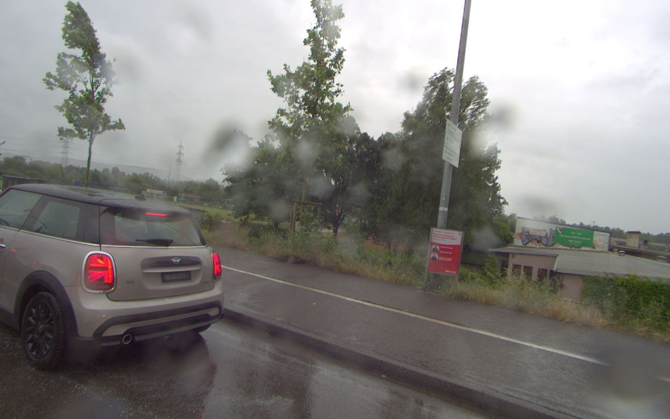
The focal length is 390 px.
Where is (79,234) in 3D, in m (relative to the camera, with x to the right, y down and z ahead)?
(-2.02, 0.19, 3.06)

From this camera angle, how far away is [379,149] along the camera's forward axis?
129 ft

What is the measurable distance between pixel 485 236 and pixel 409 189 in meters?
17.8

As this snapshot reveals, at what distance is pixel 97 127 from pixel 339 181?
2710 cm

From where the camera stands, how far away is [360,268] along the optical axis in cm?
896

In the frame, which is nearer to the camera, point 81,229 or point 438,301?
point 81,229

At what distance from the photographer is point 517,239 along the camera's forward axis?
52278 millimetres

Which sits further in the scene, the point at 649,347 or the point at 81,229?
the point at 649,347

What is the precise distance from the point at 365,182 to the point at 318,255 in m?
30.5

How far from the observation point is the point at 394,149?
3430 centimetres

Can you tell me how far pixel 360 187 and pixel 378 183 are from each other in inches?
205

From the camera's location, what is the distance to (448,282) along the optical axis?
8.32 m

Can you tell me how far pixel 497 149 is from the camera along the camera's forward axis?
107 ft

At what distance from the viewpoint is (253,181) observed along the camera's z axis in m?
45.9

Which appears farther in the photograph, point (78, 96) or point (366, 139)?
point (366, 139)

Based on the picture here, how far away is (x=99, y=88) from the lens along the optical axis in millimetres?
17112

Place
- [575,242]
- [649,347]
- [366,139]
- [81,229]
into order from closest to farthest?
[81,229] < [649,347] < [366,139] < [575,242]

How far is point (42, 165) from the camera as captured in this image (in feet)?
66.5

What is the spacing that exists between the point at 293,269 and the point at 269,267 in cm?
55

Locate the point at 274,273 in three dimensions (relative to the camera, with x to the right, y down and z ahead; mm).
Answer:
(-1235, 1258, 8023)

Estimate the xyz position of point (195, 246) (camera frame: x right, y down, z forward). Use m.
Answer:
(-1.39, 0.35, 3.87)

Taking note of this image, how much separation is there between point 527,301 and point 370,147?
32505mm

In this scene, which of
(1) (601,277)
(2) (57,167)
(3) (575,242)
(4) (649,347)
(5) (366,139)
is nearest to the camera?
(4) (649,347)
